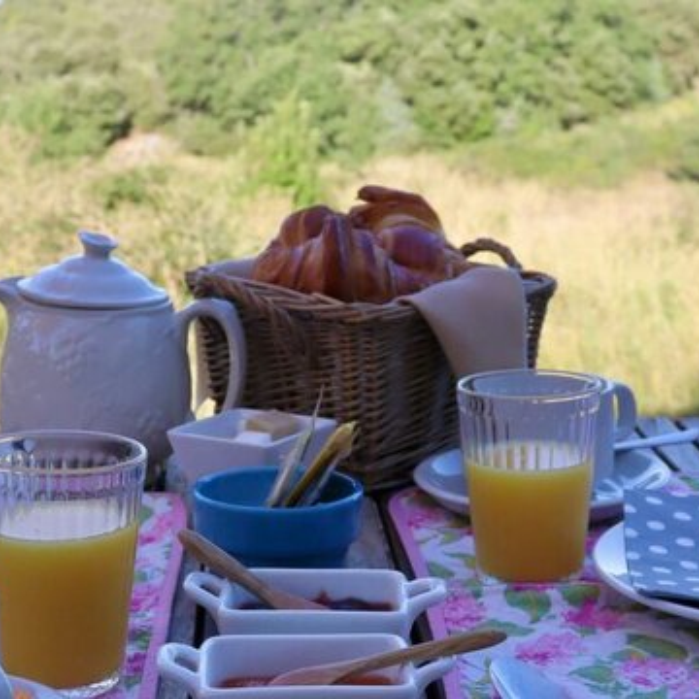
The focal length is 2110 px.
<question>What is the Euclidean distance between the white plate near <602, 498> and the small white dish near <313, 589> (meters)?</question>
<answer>Close to 0.308 meters.</answer>
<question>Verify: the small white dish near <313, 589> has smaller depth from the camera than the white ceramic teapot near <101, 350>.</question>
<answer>yep</answer>
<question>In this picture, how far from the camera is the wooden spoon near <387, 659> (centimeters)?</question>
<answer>102.2 centimeters, roughly.</answer>
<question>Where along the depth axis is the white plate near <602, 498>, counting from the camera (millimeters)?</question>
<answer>About 1380 millimeters from the camera.</answer>
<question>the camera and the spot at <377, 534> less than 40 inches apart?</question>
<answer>nope</answer>
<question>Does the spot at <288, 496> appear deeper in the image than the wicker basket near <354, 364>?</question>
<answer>nope</answer>
